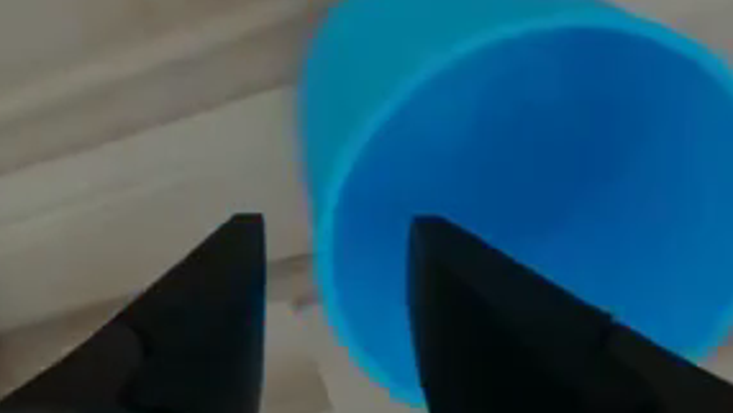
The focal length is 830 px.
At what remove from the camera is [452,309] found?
90mm

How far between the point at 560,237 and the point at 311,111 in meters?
0.076

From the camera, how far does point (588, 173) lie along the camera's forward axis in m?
0.224

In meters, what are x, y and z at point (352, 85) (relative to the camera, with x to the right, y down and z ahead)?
(-0.003, -0.024, 0.166)

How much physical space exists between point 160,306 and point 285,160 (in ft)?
0.552

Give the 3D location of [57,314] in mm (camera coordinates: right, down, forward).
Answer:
(-97, 34, 255)

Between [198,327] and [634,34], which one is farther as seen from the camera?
[634,34]

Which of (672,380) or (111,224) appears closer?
(672,380)

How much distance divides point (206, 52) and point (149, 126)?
0.091 ft

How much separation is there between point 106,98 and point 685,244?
152mm

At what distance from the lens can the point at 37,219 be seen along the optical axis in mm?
240

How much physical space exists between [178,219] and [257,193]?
2.5cm

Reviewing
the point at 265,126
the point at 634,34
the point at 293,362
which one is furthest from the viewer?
the point at 293,362

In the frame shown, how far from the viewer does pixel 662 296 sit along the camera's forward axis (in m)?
0.188

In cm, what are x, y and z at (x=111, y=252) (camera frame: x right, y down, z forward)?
(-7.8, 1.4, 24.9)

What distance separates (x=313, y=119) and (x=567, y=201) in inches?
3.16

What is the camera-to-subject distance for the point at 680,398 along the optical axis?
0.065 m

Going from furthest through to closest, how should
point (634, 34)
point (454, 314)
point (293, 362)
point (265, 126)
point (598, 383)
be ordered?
point (293, 362), point (265, 126), point (634, 34), point (454, 314), point (598, 383)

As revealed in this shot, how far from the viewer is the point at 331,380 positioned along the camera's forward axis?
0.279 m

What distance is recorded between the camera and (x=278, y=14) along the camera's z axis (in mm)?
225

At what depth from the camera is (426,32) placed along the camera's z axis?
158 millimetres

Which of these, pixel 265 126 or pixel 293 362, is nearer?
pixel 265 126

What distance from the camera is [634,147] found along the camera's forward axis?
0.675 feet
